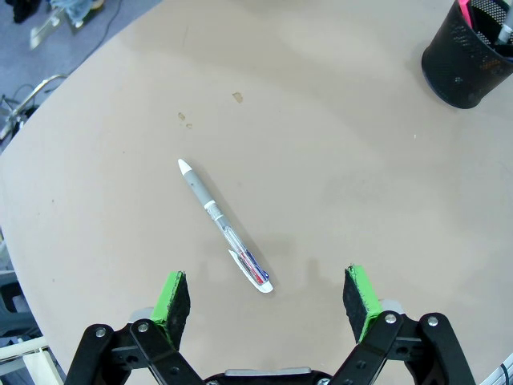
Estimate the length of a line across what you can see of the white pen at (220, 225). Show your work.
Actual span ≈ 13.6 cm
Opposite edges: (178, 165), (268, 292)
Apparent span = √((268 − 178)² + (292 − 165)²) = 156 px
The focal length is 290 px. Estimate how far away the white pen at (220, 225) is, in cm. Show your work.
Distance from the camera = focal length × actual span ÷ apparent span = 290 × 13.6 ÷ 156 = 25.3 cm
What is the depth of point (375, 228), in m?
0.233
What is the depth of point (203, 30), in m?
0.278
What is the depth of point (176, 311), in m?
0.122
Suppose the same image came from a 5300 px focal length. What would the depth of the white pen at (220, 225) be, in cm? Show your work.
Distance from the camera = focal length × actual span ÷ apparent span = 5300 × 13.6 ÷ 156 = 462.1 cm
